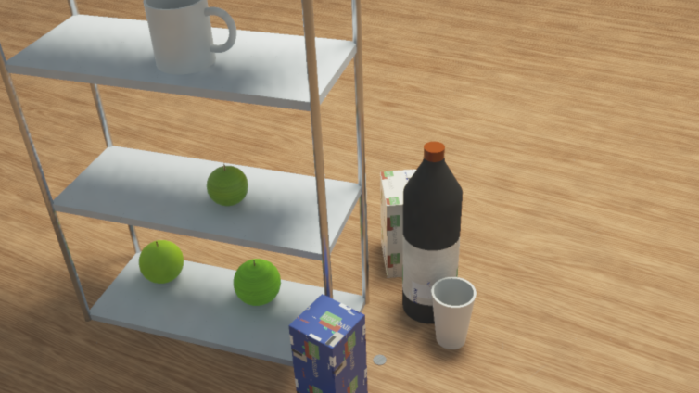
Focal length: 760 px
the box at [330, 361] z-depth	95.8 cm.
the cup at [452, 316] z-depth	112.9 cm.
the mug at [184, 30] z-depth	90.5 cm.
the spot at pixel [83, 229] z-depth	146.1 cm.
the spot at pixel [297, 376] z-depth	102.8 cm.
